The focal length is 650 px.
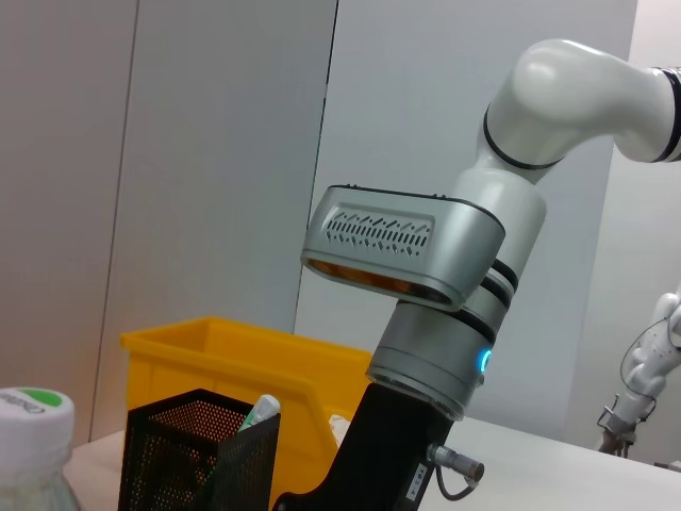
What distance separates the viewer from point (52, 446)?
0.684 ft

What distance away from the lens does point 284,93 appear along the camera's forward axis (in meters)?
0.847

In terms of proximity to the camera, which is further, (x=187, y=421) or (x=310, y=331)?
(x=310, y=331)

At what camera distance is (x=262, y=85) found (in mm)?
795

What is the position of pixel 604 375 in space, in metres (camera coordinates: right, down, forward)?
(1.011, 0.436, 2.435)

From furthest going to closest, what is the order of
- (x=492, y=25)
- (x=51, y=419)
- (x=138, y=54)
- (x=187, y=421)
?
(x=492, y=25) > (x=138, y=54) > (x=187, y=421) > (x=51, y=419)

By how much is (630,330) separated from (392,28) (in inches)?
74.58

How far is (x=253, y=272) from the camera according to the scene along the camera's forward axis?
85.2 centimetres

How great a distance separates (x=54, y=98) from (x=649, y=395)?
71.49 inches

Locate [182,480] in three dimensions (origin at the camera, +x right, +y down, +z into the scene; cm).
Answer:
(-9.0, 13.3, 39.1)

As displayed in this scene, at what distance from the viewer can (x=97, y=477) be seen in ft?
1.805

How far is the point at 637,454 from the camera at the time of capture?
241.0 cm

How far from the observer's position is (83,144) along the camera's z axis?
553mm

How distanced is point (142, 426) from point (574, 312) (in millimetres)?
627

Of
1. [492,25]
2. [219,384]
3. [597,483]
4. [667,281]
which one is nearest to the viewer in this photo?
[219,384]

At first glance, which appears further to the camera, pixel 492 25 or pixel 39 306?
pixel 492 25

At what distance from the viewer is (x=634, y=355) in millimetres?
1980

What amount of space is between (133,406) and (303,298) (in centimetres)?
45.2

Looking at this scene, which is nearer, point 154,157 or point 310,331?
point 154,157

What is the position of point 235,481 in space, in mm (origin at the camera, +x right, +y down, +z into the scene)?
(-60, 138, 402)

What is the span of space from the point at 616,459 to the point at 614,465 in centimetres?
2.6

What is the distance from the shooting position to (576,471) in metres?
0.717

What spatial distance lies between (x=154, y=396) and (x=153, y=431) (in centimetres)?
15.6
